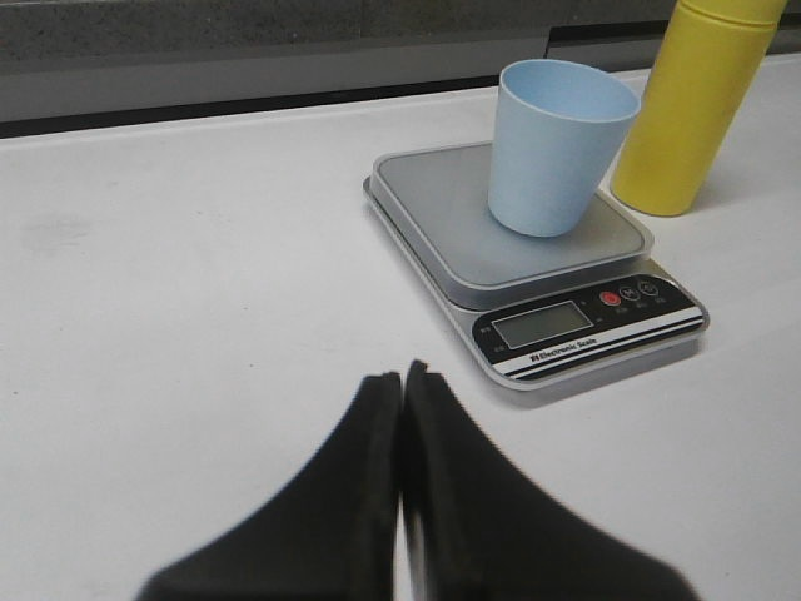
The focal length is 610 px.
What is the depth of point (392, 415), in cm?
10.2
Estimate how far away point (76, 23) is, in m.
0.432
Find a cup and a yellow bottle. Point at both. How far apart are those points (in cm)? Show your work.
Cup: pixel (566, 103), depth: about 36.7 cm
Yellow bottle: pixel (716, 40), depth: about 38.3 cm
Gap in the image plane: about 10.6 cm
Depth gap = 38.3 - 36.7 = 1.6 cm
Straight-line distance = sqrt(gap in the image plane^2 + depth gap^2) = sqrt(10.6^2 + 1.6^2) = 10.7 cm
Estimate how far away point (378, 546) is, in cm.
7.0
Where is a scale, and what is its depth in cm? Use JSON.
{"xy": [546, 309], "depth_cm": 34.7}
